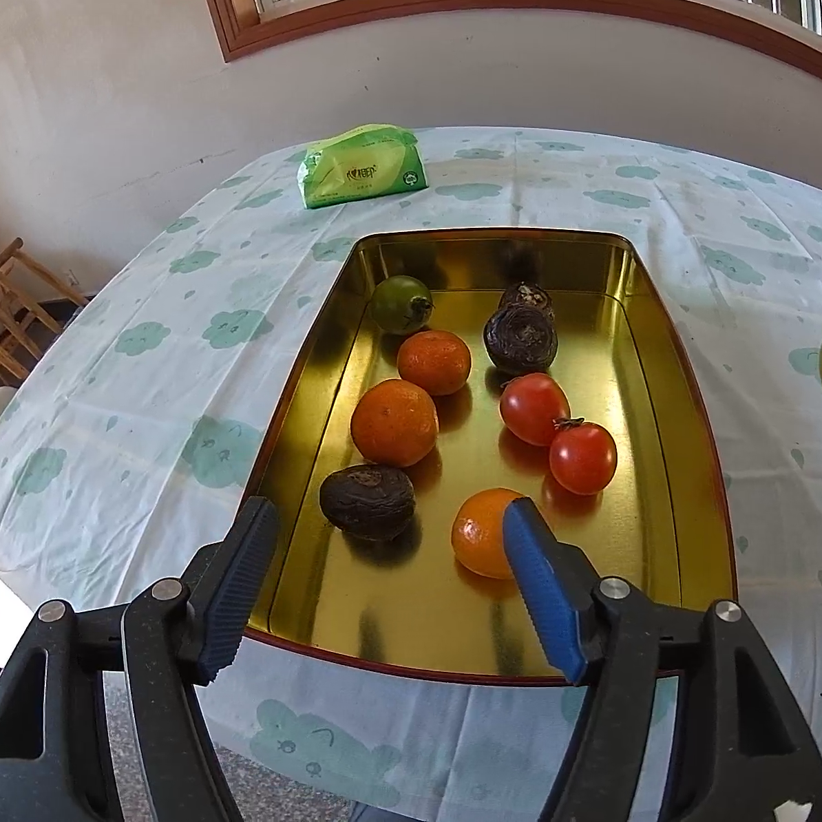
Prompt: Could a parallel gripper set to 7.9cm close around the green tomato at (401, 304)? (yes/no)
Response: yes

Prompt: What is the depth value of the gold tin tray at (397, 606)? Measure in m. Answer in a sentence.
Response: The gold tin tray at (397, 606) appears at a camera distance of 0.159m.

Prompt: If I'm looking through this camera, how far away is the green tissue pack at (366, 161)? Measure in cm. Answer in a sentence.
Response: The distance between the lens and the green tissue pack at (366, 161) is 39.4cm.

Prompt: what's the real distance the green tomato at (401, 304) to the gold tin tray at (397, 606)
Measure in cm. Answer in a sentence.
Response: The green tomato at (401, 304) and the gold tin tray at (397, 606) sit about 16.1cm from each other.

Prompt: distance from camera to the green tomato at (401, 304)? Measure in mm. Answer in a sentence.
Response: From where the picture was taken, the green tomato at (401, 304) is about 240mm away.

